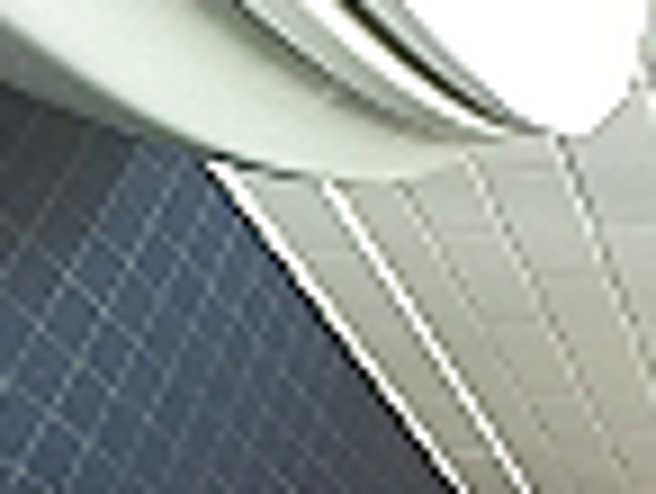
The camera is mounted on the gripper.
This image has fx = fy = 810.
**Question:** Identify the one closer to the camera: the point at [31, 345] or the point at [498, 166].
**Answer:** The point at [31, 345] is closer to the camera.

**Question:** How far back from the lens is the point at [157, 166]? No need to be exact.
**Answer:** It's about 82 cm away.

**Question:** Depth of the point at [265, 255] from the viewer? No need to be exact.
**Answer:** I'd say 97 cm.

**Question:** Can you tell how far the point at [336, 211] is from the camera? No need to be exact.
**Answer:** I'd estimate 91 cm.

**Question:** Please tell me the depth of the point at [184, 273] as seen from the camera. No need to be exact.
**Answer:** I'd say 84 cm.

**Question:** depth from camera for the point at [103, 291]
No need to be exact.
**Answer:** I'd estimate 74 cm.

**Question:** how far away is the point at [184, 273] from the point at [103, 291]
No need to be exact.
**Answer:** The distance is about 12 cm.

